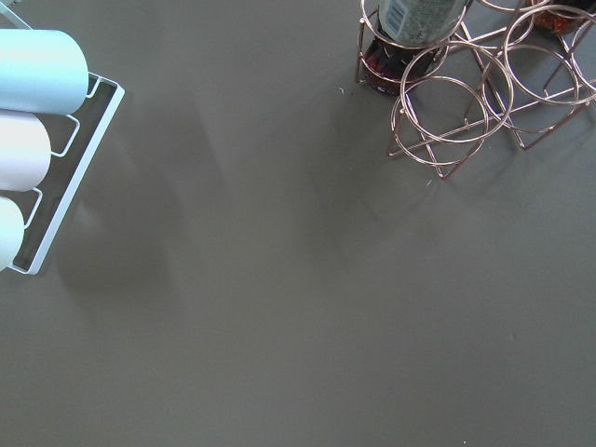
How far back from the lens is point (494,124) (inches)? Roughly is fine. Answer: 18 inches
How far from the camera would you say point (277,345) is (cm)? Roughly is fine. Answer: 44 centimeters
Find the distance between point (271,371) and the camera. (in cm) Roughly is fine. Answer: 43 centimeters
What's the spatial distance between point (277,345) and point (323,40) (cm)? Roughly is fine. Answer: 34 centimeters
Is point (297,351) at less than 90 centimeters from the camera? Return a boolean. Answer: True
